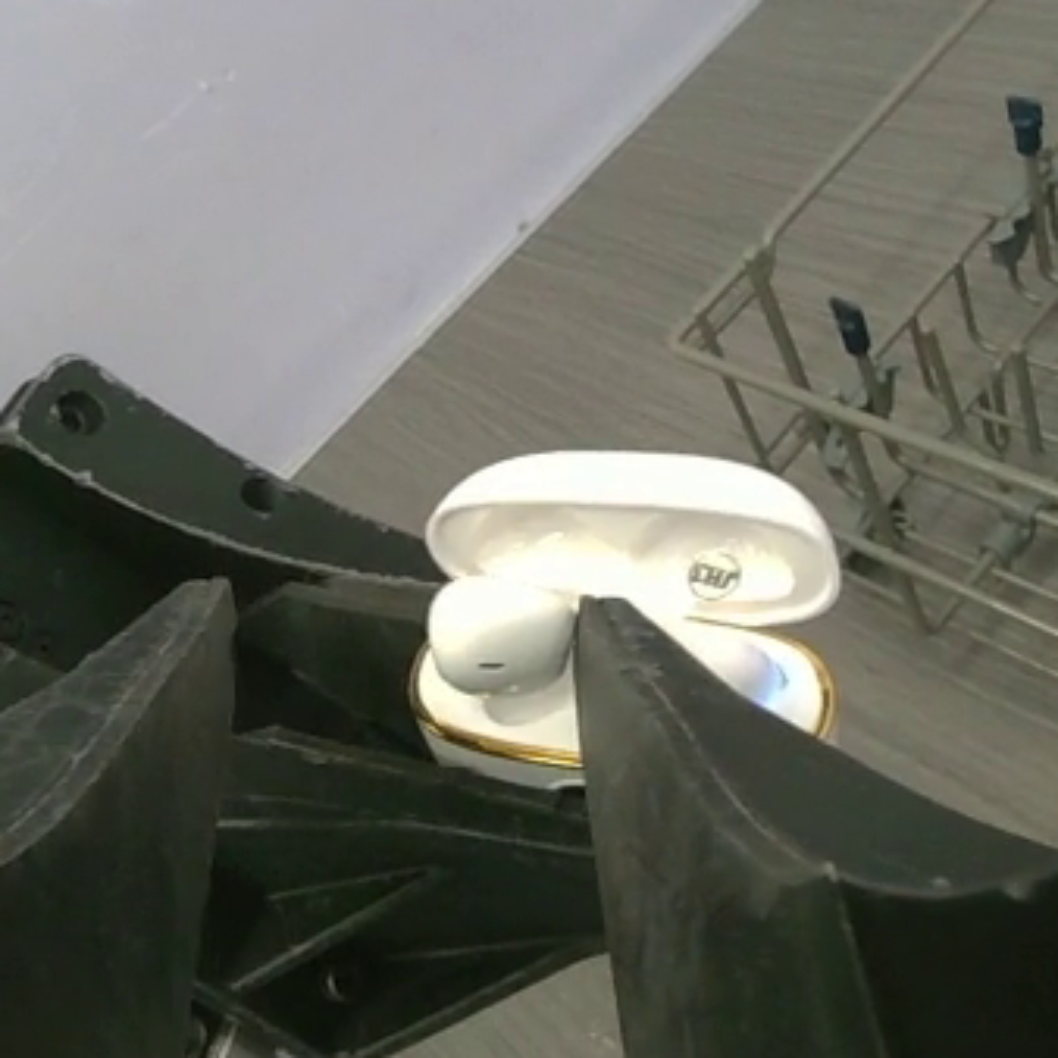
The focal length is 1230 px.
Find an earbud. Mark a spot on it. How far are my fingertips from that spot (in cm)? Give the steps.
Where the fingertips would meet: at (398, 628), depth ≈ 14.9 cm
Earbud: at (502, 636), depth ≈ 15.1 cm
Forward = object depth - fingertip depth = 15.1 - 14.9 = 0.2 cm
Right of the fingertips ≈ 1.3 cm
Down from the fingertips ≈ 0.1 cm
Distance = √(forward² + right² + down²) = √(0.2² + 1.3² + 0.1²) = 1.3 cm
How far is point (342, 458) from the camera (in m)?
0.673
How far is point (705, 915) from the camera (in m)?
0.087
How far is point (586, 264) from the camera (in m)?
0.676
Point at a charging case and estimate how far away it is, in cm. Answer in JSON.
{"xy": [705, 543], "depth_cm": 15.2}
